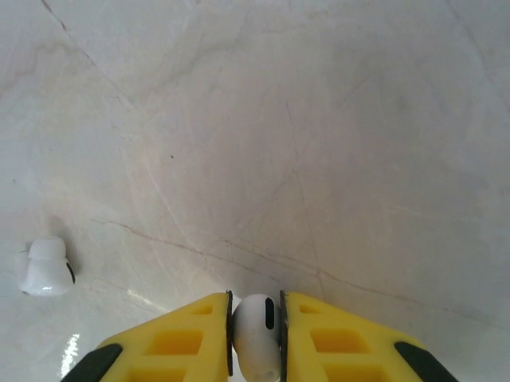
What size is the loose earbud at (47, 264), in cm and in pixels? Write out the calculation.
Real size ≈ 2.2 cm
Edges: (47, 237), (47, 295)
Apparent size = 295 − 237 = 58 px
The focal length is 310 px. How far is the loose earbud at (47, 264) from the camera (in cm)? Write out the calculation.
Distance from the camera = focal length × real size ÷ apparent size = 310 × 2.2 ÷ 58 = 11.8 cm
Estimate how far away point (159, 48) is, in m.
0.086
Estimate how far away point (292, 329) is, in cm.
6.9
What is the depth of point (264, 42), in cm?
7.6
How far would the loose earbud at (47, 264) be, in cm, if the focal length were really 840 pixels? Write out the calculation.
Distance from the camera = focal length × real size ÷ apparent size = 840 × 2.2 ÷ 58 = 31.9 cm
